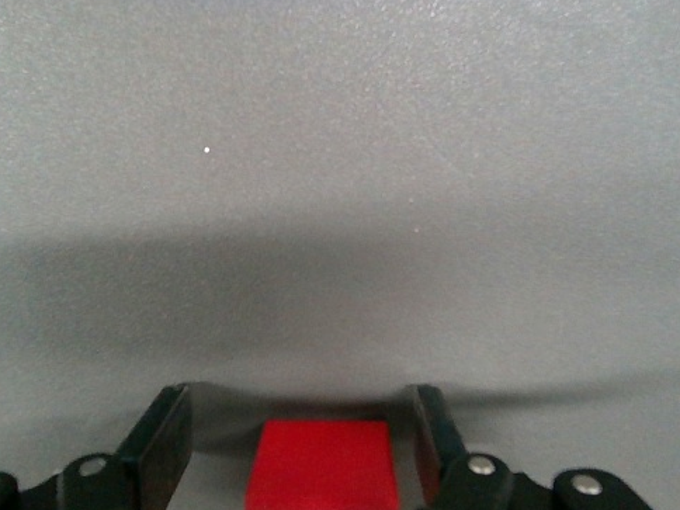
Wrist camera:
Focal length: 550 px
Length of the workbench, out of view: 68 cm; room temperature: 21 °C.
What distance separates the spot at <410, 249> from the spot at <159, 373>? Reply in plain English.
That's roughly 8 cm.
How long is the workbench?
68 cm
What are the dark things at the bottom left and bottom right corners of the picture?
They are the black fingers of a gripper.
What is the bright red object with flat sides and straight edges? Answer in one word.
Block
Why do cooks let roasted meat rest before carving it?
So it keeps more of its juices
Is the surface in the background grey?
Yes, the surface in the background is grey.
